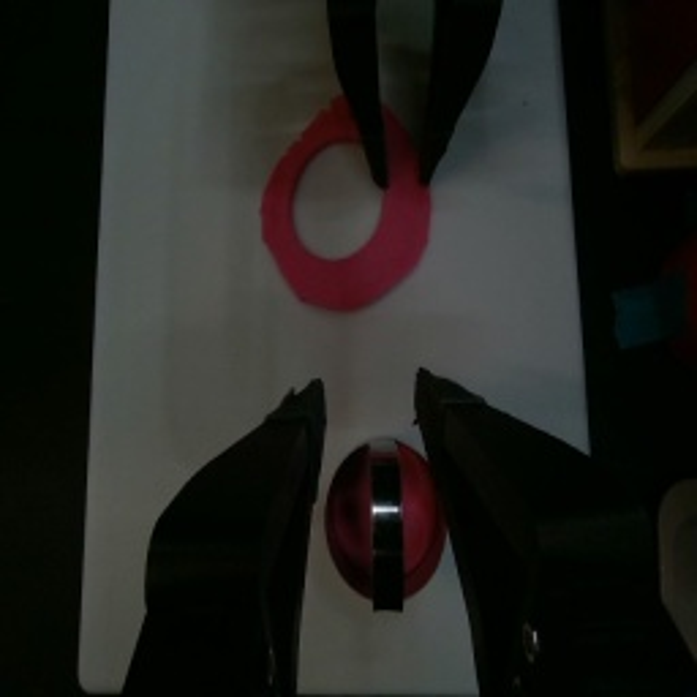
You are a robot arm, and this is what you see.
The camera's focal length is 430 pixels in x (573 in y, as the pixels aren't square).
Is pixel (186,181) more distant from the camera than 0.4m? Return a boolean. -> False
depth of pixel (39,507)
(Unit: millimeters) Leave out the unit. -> 216
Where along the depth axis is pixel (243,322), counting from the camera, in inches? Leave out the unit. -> 8.8
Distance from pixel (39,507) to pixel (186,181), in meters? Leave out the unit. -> 0.149
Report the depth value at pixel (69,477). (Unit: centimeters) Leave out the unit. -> 21.7
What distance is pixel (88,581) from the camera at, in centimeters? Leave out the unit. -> 21.1
